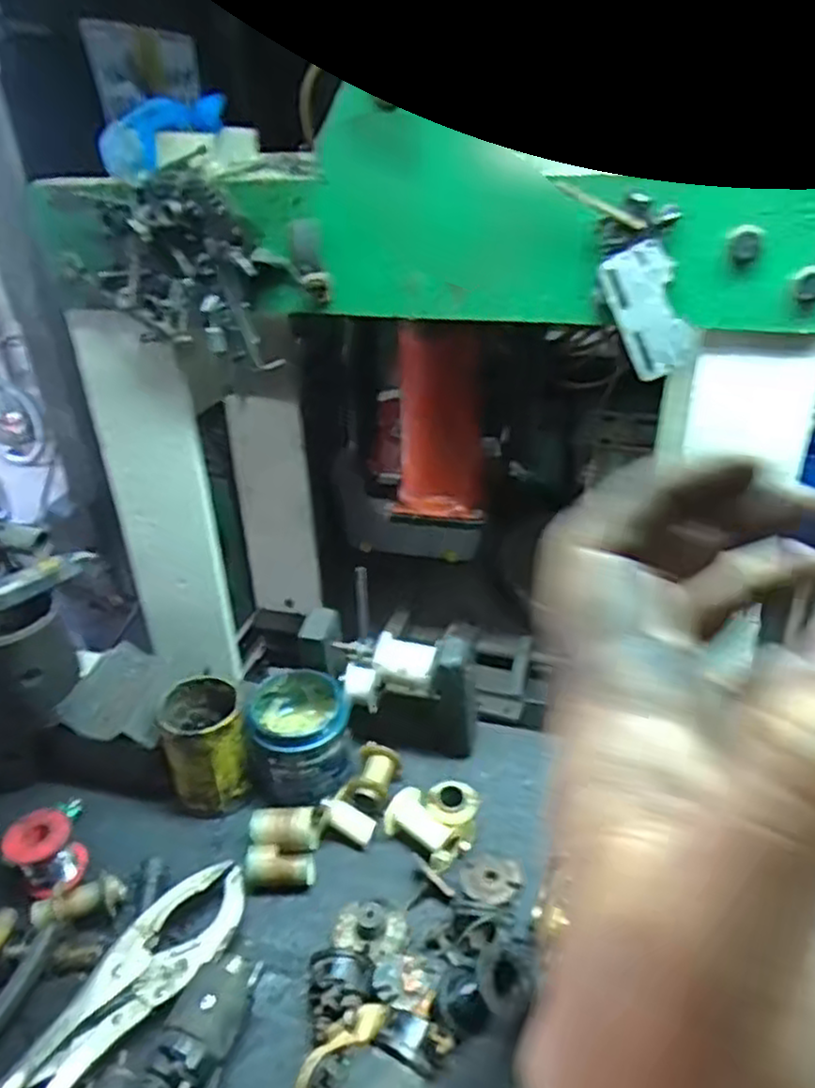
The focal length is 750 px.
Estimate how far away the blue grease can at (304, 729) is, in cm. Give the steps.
Edge pixels: (297, 669), (297, 806)
True size ~ 13.1 cm
Apparent size = 806 - 669 = 137 px
Depth = focal length * true size / apparent size = 750 * 13.1 / 137 = 71.7 cm
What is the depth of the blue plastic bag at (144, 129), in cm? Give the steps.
Edge pixels: (106, 170), (224, 95)
True size ~ 14.5 cm
Apparent size = sqrt((224 - 106)**2 + (170 - 95)**2) = 140 px
Depth = focal length * true size / apparent size = 750 * 14.5 / 140 = 77.7 cm
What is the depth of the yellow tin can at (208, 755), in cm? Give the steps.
Edge pixels: (192, 677), (216, 817)
True size ~ 13.5 cm
Apparent size = sqrt((216 - 192)**2 + (817 - 677)**2) = 142 px
Depth = focal length * true size / apparent size = 750 * 13.5 / 142 = 71.3 cm
